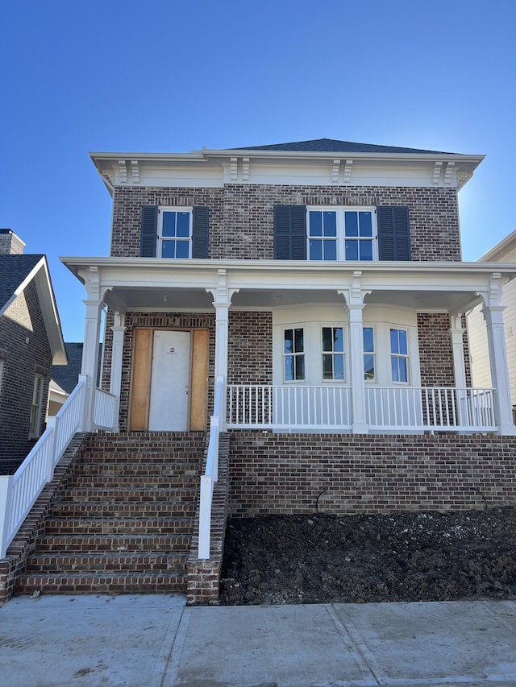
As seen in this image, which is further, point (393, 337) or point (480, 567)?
point (393, 337)

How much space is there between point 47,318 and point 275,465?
807 centimetres

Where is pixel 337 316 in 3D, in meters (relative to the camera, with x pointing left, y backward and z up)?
(-1.64, -10.63, 0.57)

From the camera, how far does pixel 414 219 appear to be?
450 inches

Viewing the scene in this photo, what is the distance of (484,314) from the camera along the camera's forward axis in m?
9.64

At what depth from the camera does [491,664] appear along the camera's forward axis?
3.81 m

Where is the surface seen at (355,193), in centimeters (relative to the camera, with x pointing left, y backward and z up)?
(-217, -1149, 335)

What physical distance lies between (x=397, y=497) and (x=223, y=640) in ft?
15.4

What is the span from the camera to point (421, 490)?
324 inches

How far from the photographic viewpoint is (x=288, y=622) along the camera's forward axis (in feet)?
15.0

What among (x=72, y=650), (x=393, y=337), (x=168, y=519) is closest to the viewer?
(x=72, y=650)

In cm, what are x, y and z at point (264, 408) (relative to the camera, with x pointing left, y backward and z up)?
(-10, -893, -113)

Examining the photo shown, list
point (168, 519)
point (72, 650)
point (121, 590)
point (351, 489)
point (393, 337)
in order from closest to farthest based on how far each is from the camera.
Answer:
point (72, 650)
point (121, 590)
point (168, 519)
point (351, 489)
point (393, 337)

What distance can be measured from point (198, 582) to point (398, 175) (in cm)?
971

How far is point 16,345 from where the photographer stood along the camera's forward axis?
11.5 metres

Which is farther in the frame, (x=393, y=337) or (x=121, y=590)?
(x=393, y=337)

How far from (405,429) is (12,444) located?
27.2ft

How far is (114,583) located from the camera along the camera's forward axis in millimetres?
5430

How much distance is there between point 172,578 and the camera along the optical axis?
5480 millimetres

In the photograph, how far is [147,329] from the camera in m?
10.9

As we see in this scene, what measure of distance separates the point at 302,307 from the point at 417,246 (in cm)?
297

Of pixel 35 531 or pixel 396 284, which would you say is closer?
pixel 35 531

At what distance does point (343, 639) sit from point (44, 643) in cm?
242
